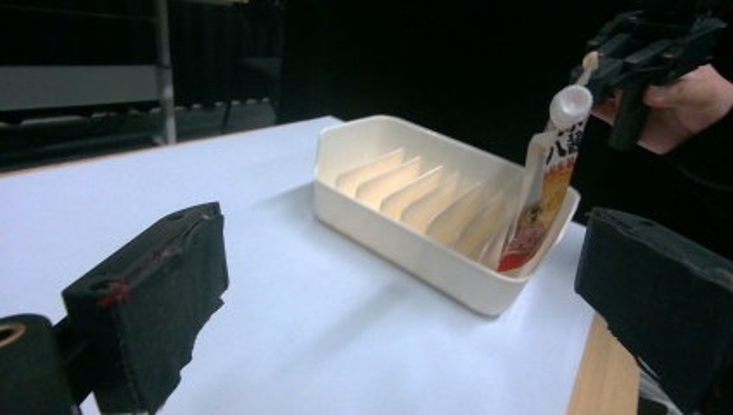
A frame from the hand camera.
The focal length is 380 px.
Q1. Relative to the camera, is the surface at (x=294, y=76) farther off than the spouted pouch at (x=543, y=196)? True or false?
A1. True.

Q2. What's the camera's distance to the surface at (x=322, y=210)? In cm, please.
A2. 37.9

Q3. Is the surface at (x=256, y=187) nearer to the camera than the surface at (x=232, y=343), or the other way round?
A3. surface at (x=232, y=343)

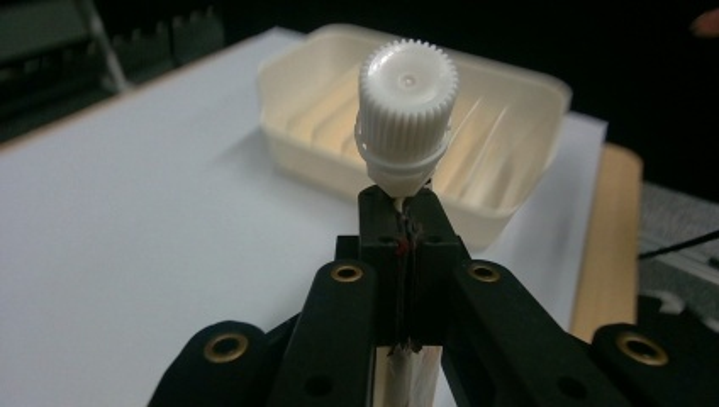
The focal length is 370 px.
Q4. Relative to the camera, is the surface at (x=65, y=95) farther off than the white screw cap at (x=407, y=100)? True or false?
A4. True.

Q5. What's the camera's distance to the surface at (x=217, y=21)? In cm, please.
A5. 235.2

Q6. Is the surface at (x=144, y=278) nearer to the camera than the surface at (x=78, y=128), or the other way round?
A6. surface at (x=144, y=278)

